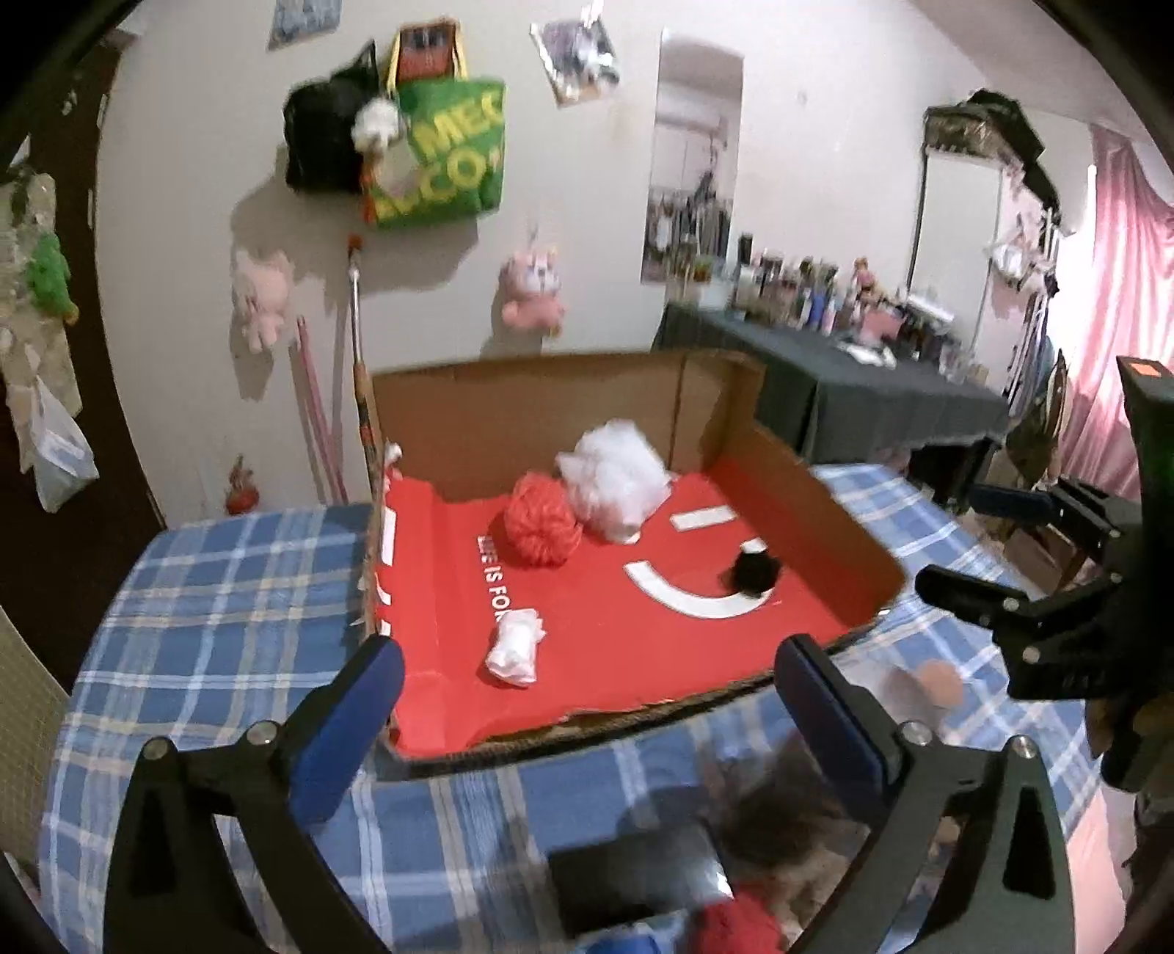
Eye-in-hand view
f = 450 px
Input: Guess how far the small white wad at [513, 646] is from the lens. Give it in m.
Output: Depth: 0.27 m.
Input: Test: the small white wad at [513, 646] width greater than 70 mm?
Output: no
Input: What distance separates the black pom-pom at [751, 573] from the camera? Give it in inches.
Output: It's 13 in away.
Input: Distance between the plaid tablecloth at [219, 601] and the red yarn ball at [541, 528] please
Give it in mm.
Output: Best guess: 297 mm.
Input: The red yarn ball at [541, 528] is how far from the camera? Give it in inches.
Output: I'd say 13 in.
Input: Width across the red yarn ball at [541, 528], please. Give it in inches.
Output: Something like 2 in.
